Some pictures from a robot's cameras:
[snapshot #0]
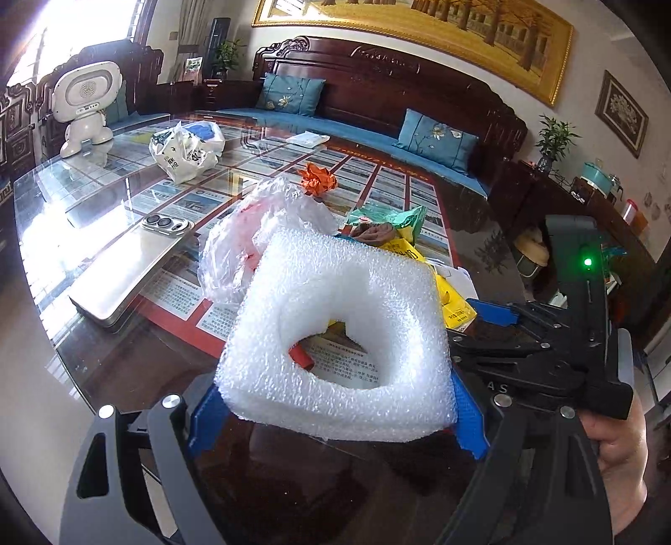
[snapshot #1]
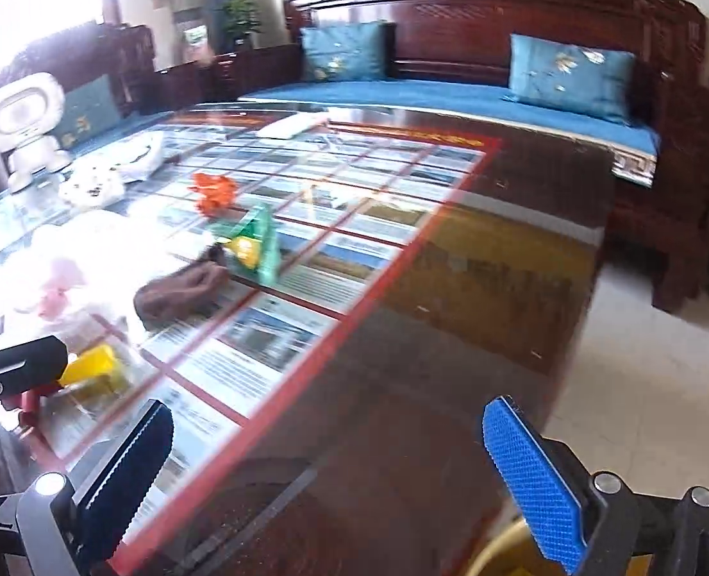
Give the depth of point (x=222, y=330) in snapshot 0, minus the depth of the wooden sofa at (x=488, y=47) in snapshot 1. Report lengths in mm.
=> -1207 mm.
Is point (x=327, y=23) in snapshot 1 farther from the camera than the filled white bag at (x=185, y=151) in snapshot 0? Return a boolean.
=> True
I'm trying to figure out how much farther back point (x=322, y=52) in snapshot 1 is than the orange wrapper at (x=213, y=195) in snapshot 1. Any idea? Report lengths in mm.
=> 1348 mm.
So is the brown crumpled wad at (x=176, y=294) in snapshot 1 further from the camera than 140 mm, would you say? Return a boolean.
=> True
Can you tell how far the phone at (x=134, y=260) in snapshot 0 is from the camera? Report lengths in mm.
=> 193 mm.
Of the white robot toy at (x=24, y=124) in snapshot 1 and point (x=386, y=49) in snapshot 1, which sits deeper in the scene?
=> Point (x=386, y=49) in snapshot 1.
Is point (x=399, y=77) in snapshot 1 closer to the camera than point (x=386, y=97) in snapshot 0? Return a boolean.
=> False
